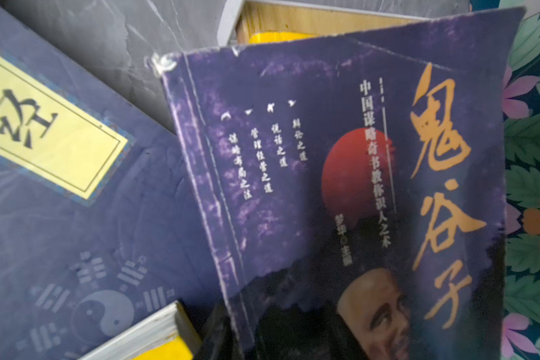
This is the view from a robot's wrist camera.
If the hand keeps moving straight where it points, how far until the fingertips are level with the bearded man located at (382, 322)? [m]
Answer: About 0.008 m.
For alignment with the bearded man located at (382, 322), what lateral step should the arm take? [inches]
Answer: Right: 1.8 in.
